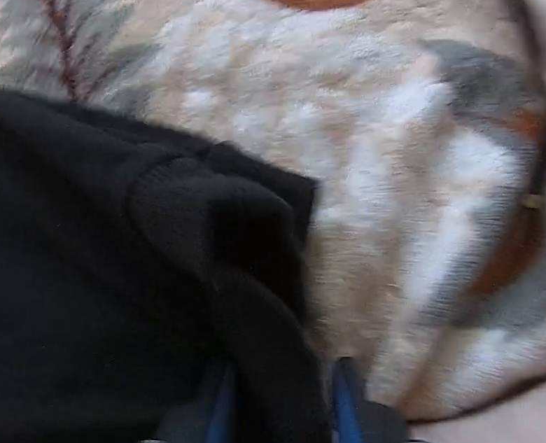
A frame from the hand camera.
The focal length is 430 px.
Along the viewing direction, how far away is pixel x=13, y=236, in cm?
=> 11.2
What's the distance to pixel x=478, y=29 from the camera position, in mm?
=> 152
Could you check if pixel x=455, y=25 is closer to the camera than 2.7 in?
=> no
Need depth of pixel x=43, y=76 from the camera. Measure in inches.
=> 5.4
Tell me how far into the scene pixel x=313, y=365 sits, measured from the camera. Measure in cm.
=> 10.8
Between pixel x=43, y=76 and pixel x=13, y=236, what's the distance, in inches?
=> 2.5
